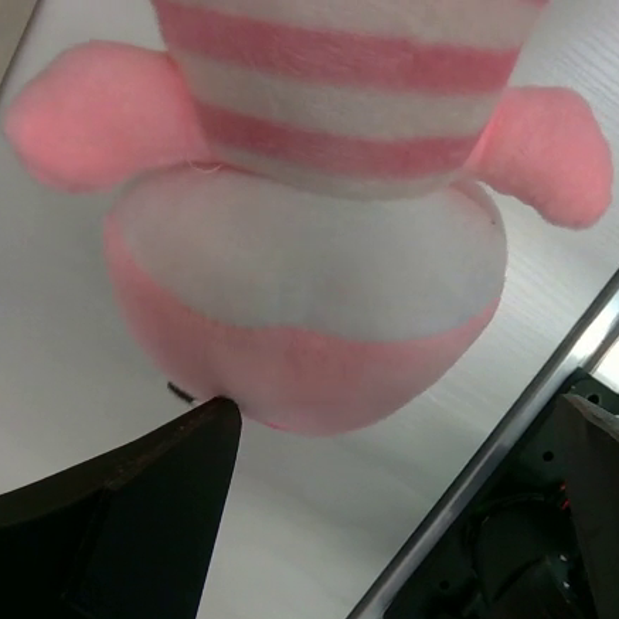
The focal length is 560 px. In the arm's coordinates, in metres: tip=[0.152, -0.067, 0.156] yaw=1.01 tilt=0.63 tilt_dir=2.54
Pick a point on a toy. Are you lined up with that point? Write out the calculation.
Toy: pixel (306, 241)
Spot straight below the gripper: (389, 312)
Offset right in the picture ≈ -0.019 m
Offset up in the picture ≈ 0.047 m
Picture right, in the arm's axes = (cos(yaw), sin(yaw)) = (cos(1.01), sin(1.01)) = (0.532, 0.847)
Picture up, in the arm's axes = (-sin(yaw), cos(yaw)) = (-0.847, 0.532)
Move = offset right × picture right + offset up × picture up = -0.019 × (0.532, 0.847) + 0.047 × (-0.847, 0.532) = (-0.050, 0.009) m
Target = tip + move = (0.152, -0.067) + (-0.050, 0.009) = (0.102, -0.058) m
Length of the move = √((-0.050)² + 0.009²) = 0.051 m
Lined up (within 0.02 m)? 0.051 ≥ 0.02, so no
